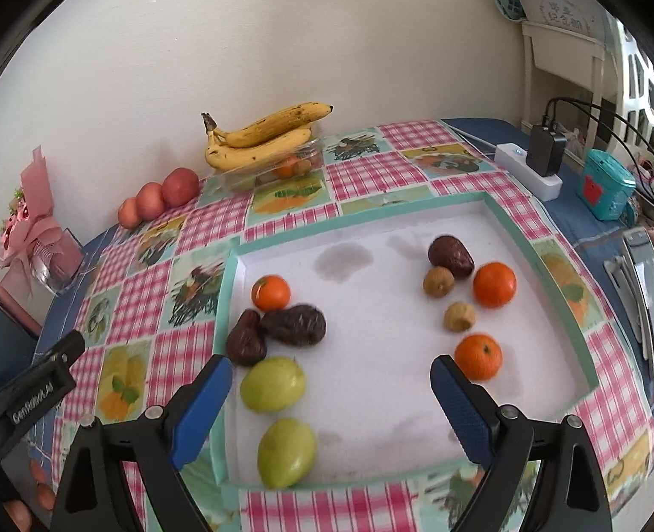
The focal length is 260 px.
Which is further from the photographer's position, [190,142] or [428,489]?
[190,142]

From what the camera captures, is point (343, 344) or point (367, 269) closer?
point (343, 344)

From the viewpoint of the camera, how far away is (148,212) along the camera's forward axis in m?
0.444

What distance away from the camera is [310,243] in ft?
0.923

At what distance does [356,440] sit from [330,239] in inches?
7.74

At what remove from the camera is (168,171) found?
49.0cm

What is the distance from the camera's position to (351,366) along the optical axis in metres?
0.193

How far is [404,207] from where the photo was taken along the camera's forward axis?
0.858ft

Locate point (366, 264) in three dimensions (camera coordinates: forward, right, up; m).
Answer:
(0.253, 0.038, 0.001)

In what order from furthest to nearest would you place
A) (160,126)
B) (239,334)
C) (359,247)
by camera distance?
(160,126) → (359,247) → (239,334)

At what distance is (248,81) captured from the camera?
1.292 ft

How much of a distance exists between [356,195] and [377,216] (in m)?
0.070

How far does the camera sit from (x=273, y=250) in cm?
28.2

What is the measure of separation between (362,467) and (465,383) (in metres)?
0.119

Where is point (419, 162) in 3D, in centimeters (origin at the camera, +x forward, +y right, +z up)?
(35.2, 13.6, 15.5)

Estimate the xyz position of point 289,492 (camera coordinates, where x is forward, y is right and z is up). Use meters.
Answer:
(0.137, -0.028, -0.163)

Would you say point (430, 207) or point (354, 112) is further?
point (354, 112)

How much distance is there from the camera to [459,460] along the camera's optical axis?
115 mm

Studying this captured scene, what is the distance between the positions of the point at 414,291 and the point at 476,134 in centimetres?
39.4

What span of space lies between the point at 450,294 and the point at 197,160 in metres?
0.541

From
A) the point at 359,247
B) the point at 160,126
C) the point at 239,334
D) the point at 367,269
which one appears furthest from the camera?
the point at 160,126

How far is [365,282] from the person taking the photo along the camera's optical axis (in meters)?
0.240

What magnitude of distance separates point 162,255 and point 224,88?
0.333 metres
